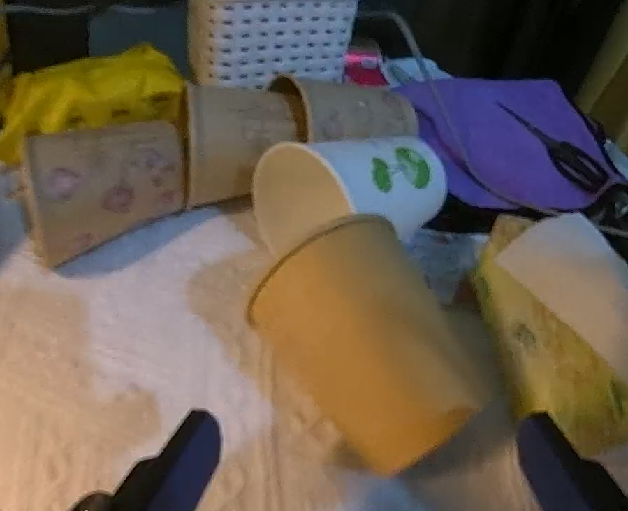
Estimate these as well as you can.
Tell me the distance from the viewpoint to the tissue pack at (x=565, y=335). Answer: 14.5 centimetres
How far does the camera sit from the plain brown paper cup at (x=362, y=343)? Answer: 13.2 centimetres
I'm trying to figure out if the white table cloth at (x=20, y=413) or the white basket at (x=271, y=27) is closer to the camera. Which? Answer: The white table cloth
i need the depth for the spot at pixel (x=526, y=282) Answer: 16.6 centimetres
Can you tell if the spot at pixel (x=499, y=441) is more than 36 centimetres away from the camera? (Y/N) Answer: N
